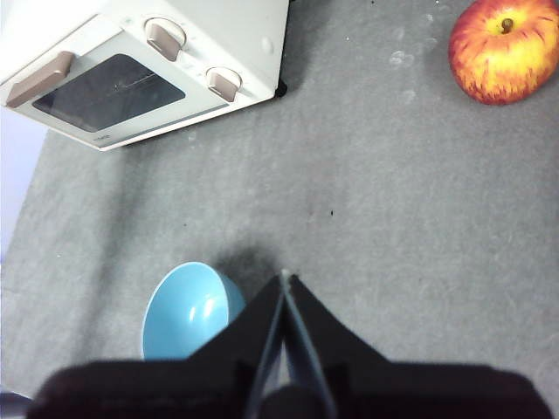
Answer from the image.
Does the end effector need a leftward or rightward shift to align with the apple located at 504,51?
right
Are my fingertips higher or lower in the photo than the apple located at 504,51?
lower
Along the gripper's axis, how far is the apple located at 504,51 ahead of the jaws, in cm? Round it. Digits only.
18
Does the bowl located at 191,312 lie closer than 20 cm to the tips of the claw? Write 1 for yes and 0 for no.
0
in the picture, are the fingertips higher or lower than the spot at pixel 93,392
higher
